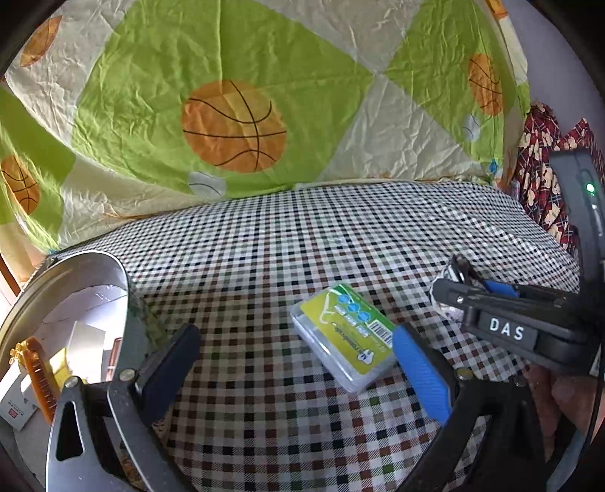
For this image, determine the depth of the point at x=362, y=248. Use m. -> It's about 0.256 m away.
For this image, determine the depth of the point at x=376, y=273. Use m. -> It's about 0.222 m away.
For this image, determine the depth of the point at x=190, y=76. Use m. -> It's about 0.226 m away.
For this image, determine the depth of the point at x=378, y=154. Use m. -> It's about 0.366 m away.
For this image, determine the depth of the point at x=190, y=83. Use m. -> It's about 0.234 m away.
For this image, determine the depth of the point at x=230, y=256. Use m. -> It's about 0.263 m away.
